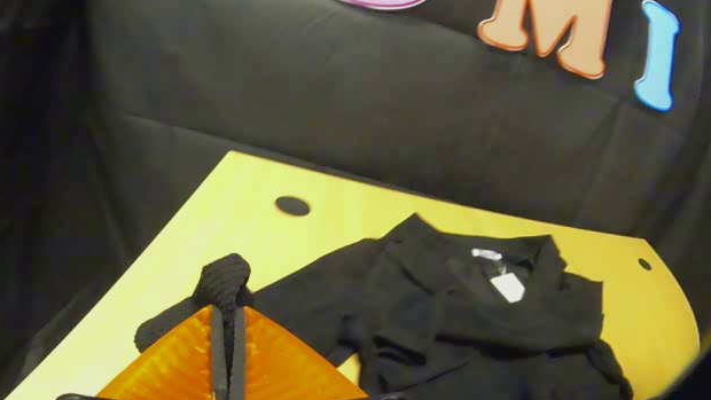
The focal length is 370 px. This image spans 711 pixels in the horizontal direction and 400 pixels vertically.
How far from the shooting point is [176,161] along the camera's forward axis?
0.71 meters

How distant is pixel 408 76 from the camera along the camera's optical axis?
25.20 inches

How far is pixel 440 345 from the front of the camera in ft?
1.06

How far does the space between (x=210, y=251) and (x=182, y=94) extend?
1.437 ft

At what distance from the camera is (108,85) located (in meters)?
0.59

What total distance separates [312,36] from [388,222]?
38.8cm

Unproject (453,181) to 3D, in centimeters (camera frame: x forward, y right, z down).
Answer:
(75.1, 20.9, -3.6)

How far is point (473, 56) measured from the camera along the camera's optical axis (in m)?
0.62

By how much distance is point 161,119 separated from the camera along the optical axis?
0.65 m

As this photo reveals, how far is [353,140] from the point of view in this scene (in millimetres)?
709

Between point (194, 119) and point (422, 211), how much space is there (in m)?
0.48

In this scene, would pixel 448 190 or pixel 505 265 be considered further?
pixel 448 190

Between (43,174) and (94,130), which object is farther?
(94,130)

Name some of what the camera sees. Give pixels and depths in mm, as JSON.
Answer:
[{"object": "black collared garment", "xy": [474, 342], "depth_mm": 320}, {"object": "light wooden table", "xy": [245, 201], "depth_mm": 478}]

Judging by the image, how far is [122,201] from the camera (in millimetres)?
763

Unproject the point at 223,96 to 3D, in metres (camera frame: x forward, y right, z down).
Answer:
(0.632, -0.248, -0.223)

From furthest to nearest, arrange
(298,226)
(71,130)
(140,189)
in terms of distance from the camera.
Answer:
1. (140,189)
2. (71,130)
3. (298,226)

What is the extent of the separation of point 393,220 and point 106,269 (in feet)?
2.79
